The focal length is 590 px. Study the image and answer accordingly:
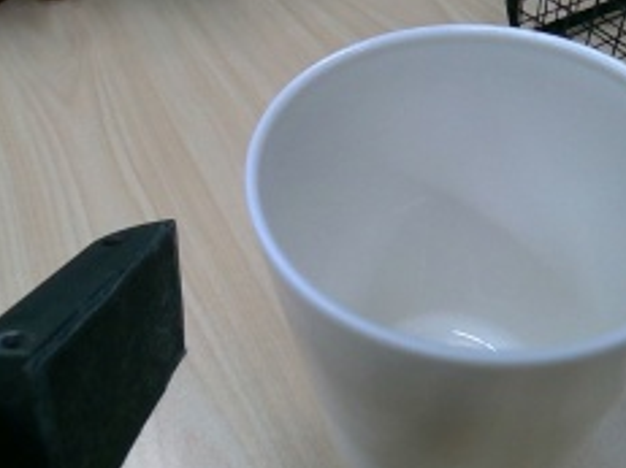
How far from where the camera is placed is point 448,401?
7.9cm

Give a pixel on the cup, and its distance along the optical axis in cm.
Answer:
[489,274], 15.5 cm

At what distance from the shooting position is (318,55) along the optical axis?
0.288 meters

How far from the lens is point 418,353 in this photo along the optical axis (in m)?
0.070

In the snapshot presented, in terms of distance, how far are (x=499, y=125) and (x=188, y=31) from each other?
0.233 meters

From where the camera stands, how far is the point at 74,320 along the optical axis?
7.0cm

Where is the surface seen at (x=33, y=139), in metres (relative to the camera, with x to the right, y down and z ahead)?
(-0.122, -0.042, 0.269)

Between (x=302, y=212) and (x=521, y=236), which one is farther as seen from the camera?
(x=521, y=236)

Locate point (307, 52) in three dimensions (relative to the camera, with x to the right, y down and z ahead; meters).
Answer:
(-0.002, -0.091, 0.291)

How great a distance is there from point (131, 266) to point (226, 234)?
139 mm

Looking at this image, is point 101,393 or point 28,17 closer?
point 101,393

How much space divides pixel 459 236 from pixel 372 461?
6.0 cm

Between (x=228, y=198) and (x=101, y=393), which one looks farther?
(x=228, y=198)

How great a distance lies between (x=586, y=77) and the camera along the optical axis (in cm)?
10.4

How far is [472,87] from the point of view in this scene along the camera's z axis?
119 mm

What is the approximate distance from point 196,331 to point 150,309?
112 mm

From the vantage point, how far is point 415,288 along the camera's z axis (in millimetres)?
161

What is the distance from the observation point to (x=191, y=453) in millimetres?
171
